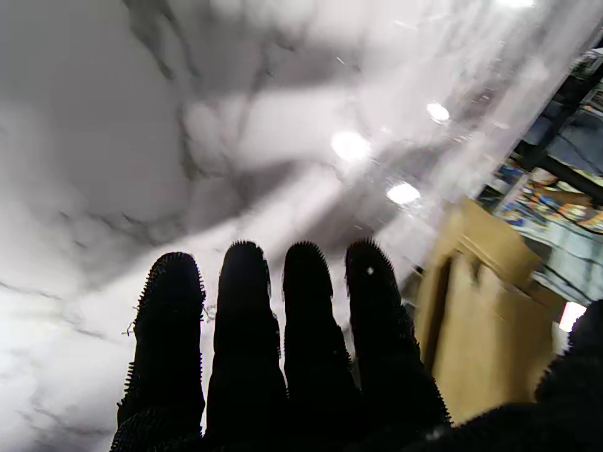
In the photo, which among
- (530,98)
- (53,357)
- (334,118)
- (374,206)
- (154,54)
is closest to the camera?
(154,54)

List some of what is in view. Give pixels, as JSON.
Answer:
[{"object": "cardboard", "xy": [487, 332]}]

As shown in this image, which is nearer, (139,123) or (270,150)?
(139,123)

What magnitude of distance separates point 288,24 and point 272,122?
0.040 meters

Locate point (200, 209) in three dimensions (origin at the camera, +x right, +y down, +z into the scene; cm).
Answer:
(-4.5, -0.7, 15.8)

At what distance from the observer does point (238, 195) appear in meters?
0.171

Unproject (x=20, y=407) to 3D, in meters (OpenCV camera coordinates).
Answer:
(-0.126, 0.082, 0.159)

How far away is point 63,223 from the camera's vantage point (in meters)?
0.116

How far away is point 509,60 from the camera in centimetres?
34.1

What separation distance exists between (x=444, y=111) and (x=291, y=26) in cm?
21.8

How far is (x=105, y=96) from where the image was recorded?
100 millimetres

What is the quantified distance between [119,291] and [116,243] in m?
0.030

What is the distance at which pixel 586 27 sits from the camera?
514 millimetres

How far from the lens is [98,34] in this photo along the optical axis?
8.9cm

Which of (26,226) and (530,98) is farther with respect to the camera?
(530,98)

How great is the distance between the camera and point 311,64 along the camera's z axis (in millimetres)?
148

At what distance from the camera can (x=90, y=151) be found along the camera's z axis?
0.107 metres

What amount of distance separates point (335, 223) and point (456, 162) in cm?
26.8
